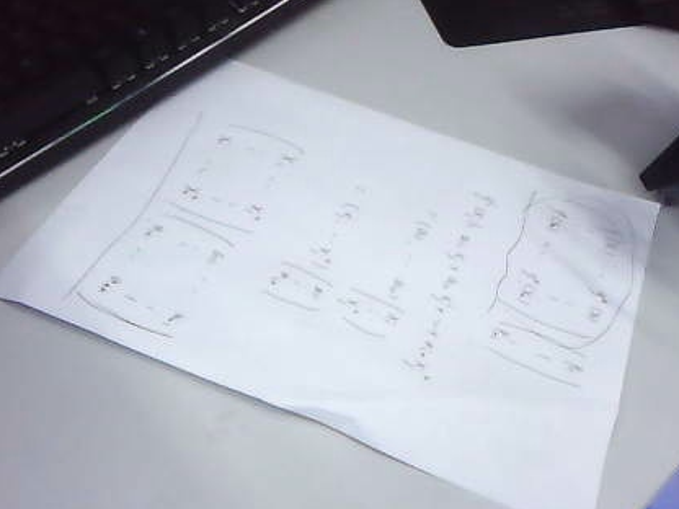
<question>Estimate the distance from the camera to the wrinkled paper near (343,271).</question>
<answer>The z-distance from the camera to the wrinkled paper near (343,271) is 38.2cm.</answer>
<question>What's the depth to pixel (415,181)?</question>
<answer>From the viewpoint of this photo, pixel (415,181) is 42.7cm away.</answer>
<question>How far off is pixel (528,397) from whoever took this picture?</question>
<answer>The estimated depth of pixel (528,397) from the camera is 34.4cm.</answer>
